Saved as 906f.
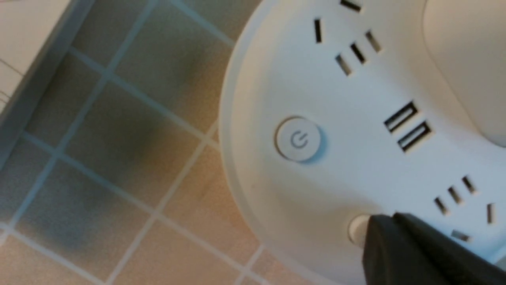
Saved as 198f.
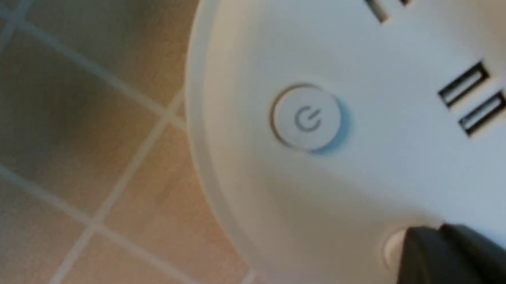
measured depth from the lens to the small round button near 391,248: 12.2cm
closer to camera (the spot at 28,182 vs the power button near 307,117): the power button near 307,117
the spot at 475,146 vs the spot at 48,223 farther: the spot at 48,223
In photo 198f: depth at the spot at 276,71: 11.1cm
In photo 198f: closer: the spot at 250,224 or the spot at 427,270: the spot at 427,270
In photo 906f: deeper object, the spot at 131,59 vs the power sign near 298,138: the spot at 131,59
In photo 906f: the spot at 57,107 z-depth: 14.4cm
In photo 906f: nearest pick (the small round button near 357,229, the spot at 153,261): the small round button near 357,229
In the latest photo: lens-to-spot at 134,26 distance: 13.7cm
